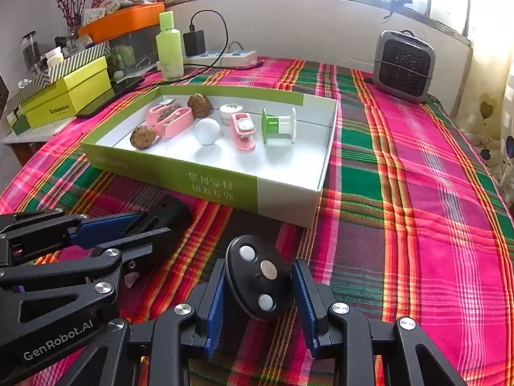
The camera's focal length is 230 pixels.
A point further along the ray from the green bottle seen at column 169, row 38 past the green spool lies on which side of the green spool, right or left? Right
Were the green bottle seen at column 169, row 38 exchanged with an item placed at the very middle of the picture, in which direction, left or right, would the item be carried? Left
Suppose the white ball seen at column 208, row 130 and the green bottle seen at column 169, row 38 traded spots. Would the white ball then be farther from the camera than the green bottle seen at column 169, row 38? Yes
